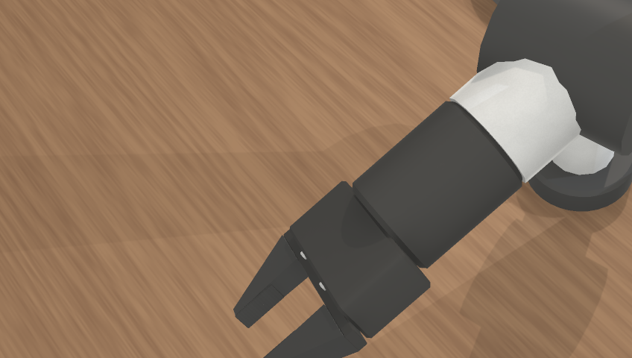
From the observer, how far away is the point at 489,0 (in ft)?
3.54

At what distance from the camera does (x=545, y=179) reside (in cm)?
90.8

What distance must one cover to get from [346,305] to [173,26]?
71.6 centimetres

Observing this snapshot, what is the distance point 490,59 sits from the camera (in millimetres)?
513

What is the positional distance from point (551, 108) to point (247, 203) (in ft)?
1.75

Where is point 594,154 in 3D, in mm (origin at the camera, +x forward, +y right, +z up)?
(876, 253, 22)

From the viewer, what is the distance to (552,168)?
2.995 feet

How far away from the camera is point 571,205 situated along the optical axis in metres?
0.91

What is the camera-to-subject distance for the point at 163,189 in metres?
1.01

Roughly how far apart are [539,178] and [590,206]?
0.06 metres

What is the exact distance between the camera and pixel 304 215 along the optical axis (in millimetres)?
557

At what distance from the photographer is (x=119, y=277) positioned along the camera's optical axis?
962 mm

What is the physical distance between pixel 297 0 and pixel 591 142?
1.358ft

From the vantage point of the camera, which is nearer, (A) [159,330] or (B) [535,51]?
(B) [535,51]

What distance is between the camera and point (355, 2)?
3.634ft

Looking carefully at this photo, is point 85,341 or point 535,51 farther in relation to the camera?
point 85,341

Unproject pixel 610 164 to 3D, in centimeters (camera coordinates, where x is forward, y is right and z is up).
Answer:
(90.6, 27.7, 1.4)

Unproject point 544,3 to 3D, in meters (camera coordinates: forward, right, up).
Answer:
(0.493, 0.117, 0.090)

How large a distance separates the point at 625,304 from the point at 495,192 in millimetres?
424

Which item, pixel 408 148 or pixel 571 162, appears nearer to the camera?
pixel 408 148

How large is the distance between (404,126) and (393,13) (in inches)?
6.15
